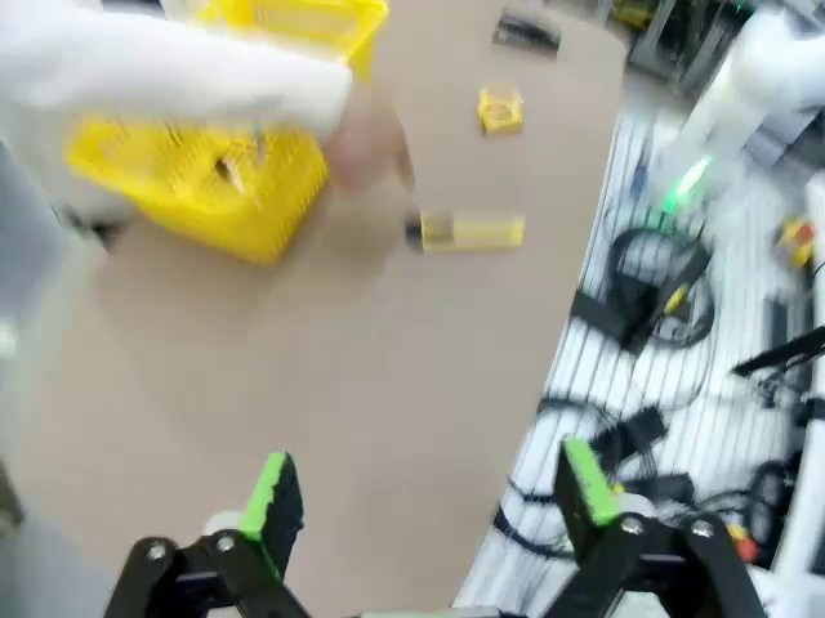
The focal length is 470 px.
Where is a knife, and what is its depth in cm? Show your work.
Location: (471, 232)
Edges: (406, 230), (525, 234)
Span in the image = sqrt((525 - 406)**2 + (234 - 230)**2) = 119 px
True span ~ 14.7 cm
Distance = focal length * true span / span in the image = 470 * 14.7 / 119 = 58.1 cm
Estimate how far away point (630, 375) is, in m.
0.653
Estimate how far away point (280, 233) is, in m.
0.515
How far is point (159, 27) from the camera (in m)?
0.278
